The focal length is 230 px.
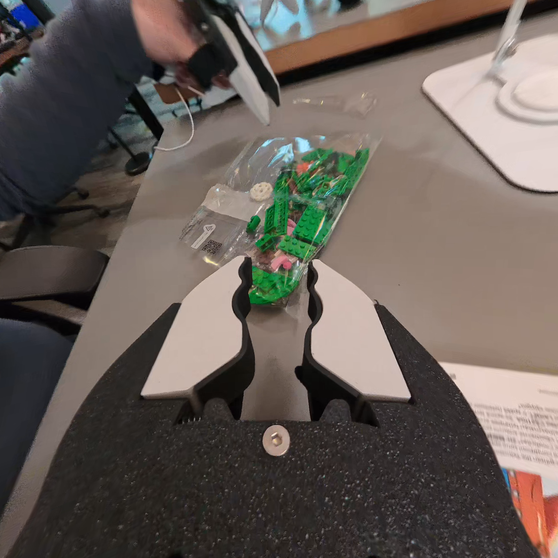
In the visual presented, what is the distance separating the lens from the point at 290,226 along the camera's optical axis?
0.234m

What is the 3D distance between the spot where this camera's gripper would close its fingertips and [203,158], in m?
0.291

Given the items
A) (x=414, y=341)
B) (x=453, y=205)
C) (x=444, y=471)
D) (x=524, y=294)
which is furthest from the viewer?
(x=453, y=205)

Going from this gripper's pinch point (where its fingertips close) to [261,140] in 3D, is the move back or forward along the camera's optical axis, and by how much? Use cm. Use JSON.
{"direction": "forward", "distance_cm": 18.9}

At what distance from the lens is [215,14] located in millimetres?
213

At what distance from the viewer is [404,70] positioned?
329mm

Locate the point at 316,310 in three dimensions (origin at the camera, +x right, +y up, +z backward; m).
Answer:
(0.015, -0.013, -0.093)

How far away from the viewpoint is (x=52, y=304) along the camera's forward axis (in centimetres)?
122.3

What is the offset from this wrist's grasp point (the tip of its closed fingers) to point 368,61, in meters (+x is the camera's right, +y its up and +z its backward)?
(0.144, 0.340, -0.233)

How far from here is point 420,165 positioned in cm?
24.4

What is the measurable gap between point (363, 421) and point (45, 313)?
67.0 cm

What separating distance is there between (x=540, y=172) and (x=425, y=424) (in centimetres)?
27.4

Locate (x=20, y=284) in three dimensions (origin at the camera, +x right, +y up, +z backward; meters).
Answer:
(-0.386, -0.008, -0.350)

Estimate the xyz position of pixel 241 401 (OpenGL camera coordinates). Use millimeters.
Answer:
(-29, -95, -181)

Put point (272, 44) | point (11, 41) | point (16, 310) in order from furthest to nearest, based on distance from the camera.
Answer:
point (11, 41)
point (16, 310)
point (272, 44)

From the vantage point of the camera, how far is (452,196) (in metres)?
0.219

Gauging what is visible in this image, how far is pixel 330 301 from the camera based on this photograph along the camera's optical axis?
94 millimetres

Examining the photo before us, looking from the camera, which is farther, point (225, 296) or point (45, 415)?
point (45, 415)

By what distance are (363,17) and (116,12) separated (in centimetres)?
31.7

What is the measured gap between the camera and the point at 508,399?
5.55 inches

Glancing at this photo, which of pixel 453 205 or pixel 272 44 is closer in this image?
pixel 453 205

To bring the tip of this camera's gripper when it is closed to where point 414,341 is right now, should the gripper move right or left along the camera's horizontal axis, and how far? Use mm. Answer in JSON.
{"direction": "right", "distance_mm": 44}

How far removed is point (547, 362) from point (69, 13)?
1.491 ft

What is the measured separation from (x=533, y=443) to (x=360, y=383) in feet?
0.491

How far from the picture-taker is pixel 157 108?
1.596m

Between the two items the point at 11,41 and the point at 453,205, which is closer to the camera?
the point at 453,205

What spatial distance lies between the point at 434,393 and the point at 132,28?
1.122 ft
